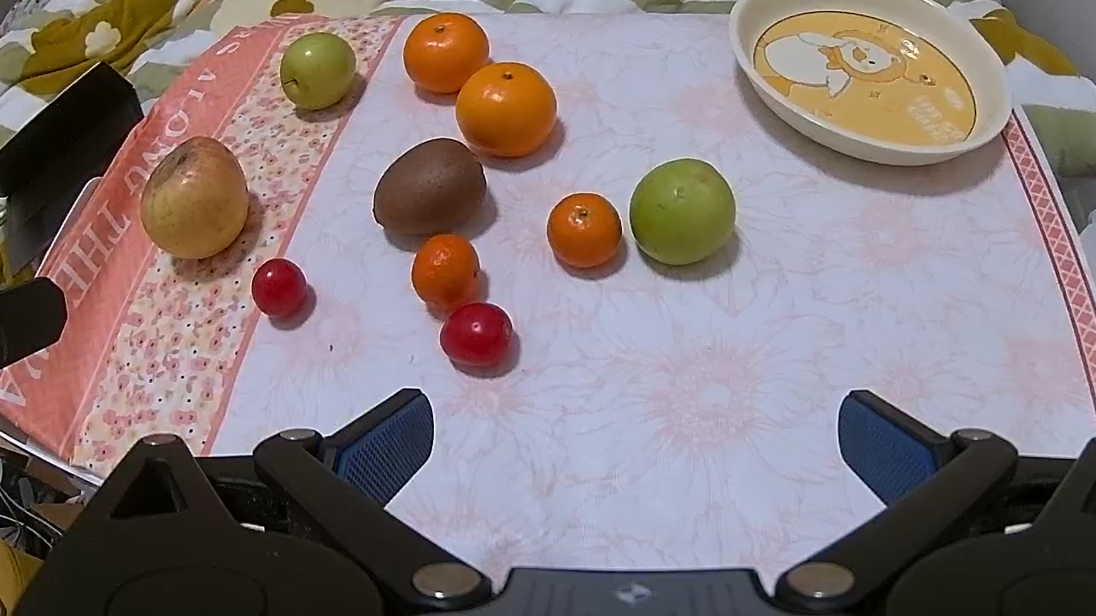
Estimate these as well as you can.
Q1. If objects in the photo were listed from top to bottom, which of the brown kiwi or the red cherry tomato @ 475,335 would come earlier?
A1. The brown kiwi

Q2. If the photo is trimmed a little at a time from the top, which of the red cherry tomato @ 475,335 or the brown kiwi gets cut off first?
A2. The brown kiwi

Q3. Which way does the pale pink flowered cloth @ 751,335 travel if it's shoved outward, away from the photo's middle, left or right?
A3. Right

